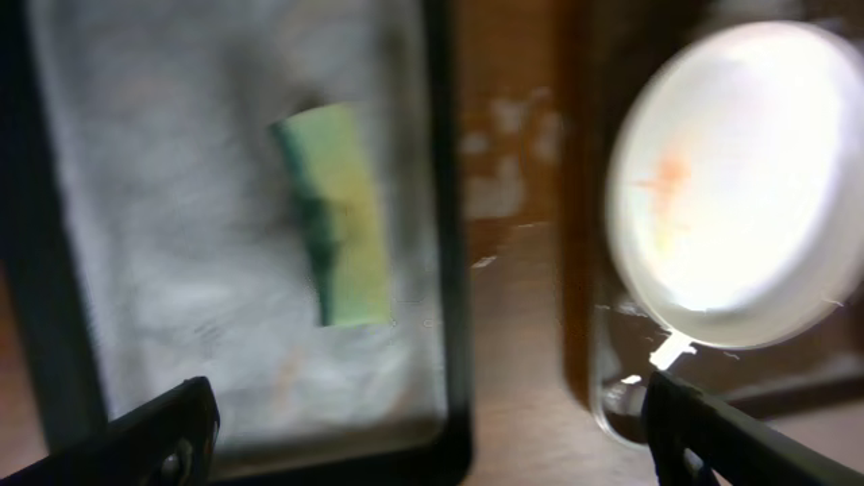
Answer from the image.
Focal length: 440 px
the sponge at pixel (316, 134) left/right from fingers (centimeters) = 4.5 left
measured depth of the sponge (centimeters) = 17.3
Cam-frame fingertip up/down to face the sponge = up
